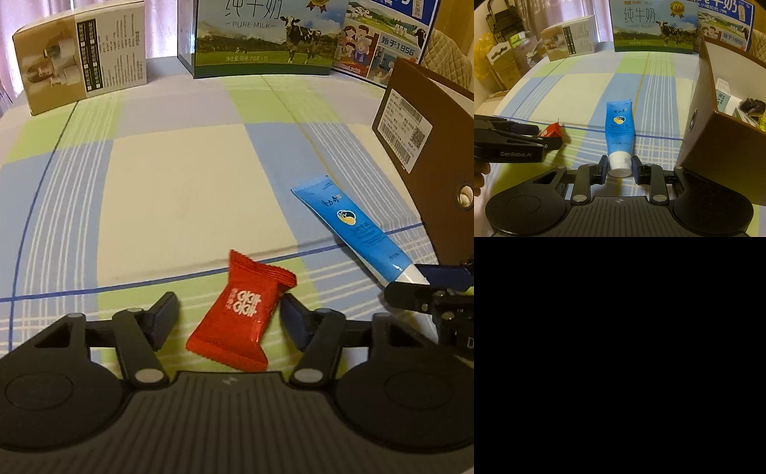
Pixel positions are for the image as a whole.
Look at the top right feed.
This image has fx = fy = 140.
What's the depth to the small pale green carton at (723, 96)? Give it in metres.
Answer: Estimated at 0.145 metres.
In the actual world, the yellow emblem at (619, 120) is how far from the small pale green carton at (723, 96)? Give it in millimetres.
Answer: Around 151 millimetres, point to point.
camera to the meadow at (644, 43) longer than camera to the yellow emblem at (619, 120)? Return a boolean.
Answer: true
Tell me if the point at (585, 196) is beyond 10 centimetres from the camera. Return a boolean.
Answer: false
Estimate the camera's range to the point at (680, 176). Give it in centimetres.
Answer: That's 7.6 centimetres.
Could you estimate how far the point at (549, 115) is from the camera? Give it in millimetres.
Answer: The camera is 246 millimetres from the point at (549, 115).
